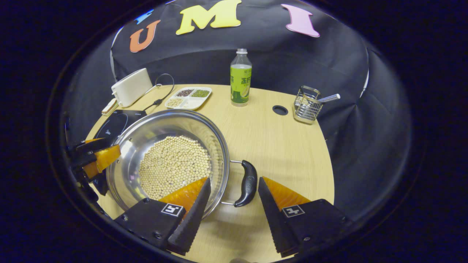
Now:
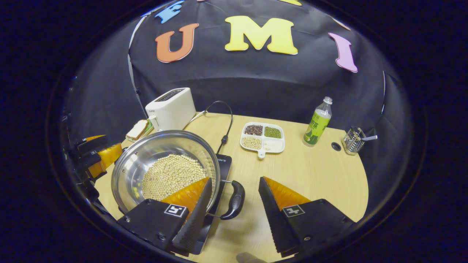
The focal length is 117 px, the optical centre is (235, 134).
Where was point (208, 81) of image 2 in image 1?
[164, 61]
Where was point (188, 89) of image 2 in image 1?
[144, 69]
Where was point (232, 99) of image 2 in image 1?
[182, 73]
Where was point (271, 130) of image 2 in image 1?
[201, 92]
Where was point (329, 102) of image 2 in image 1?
[244, 52]
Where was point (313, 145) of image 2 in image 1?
[242, 105]
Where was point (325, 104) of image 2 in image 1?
[239, 55]
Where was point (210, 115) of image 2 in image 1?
[161, 87]
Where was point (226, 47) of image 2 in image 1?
[177, 32]
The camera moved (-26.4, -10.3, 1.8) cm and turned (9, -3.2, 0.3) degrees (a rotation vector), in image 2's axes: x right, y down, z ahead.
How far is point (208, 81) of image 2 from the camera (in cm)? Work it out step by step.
Same point in image 1: (164, 61)
Lens distortion: too large to triangulate
Depth ~ 55.9 cm
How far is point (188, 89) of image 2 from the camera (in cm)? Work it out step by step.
Same point in image 1: (144, 69)
Lens distortion: too large to triangulate
Depth ~ 46.9 cm
